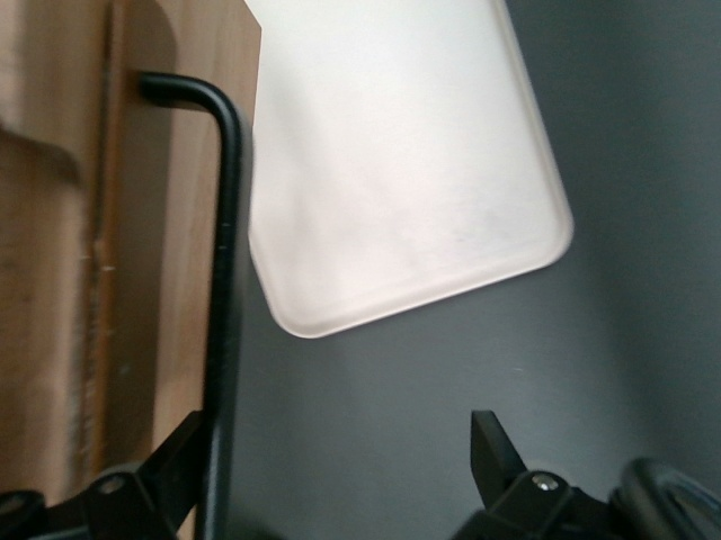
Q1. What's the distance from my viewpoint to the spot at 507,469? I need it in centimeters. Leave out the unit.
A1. 10.5

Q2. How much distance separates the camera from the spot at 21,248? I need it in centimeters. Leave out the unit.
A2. 10.7

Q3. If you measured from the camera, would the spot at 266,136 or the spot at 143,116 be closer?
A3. spot at 143,116

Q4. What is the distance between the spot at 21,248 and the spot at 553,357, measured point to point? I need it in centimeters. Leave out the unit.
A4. 39.7

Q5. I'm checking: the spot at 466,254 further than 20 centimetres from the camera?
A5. Yes

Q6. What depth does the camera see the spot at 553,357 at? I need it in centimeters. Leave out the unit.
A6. 39.7

